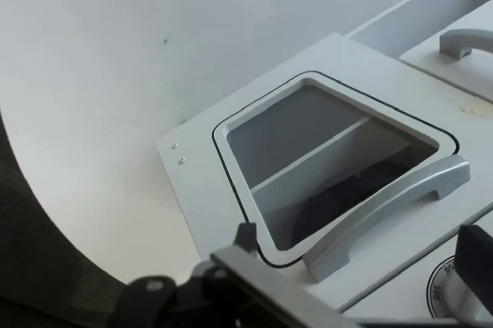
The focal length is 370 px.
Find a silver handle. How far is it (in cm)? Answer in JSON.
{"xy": [443, 176], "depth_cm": 23.7}
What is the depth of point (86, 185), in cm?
54.8
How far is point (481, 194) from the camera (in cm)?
24.3
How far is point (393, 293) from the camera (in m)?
0.221
